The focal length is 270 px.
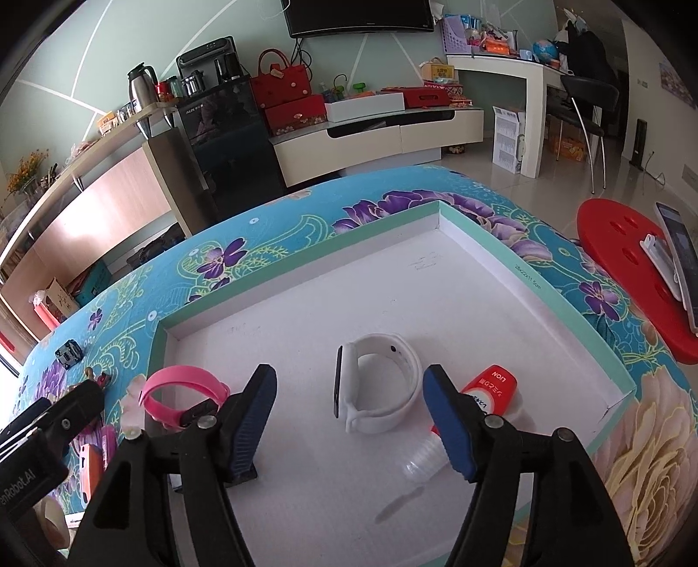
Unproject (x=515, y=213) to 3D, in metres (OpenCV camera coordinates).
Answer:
(0.195, -0.101, 0.255)

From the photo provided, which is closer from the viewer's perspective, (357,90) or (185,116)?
(185,116)

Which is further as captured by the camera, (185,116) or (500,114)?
(500,114)

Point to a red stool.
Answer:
(624, 262)

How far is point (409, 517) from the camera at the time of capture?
0.10 metres

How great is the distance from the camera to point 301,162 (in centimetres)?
112.8

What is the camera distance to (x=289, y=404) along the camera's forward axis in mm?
161

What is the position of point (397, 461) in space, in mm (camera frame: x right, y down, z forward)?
(27, 88, 125)

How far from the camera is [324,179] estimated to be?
135.2cm

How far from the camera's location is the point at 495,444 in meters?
0.06

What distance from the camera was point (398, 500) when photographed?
110mm

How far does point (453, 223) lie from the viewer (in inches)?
8.87

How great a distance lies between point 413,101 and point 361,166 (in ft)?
1.68

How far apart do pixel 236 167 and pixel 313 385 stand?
114.7 cm

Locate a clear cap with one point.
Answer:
(426, 459)

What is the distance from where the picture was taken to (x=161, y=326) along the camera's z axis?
0.661 ft

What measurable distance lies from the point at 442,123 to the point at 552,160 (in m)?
1.07

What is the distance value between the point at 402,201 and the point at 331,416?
0.804ft

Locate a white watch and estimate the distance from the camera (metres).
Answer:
[380,393], 0.155 metres
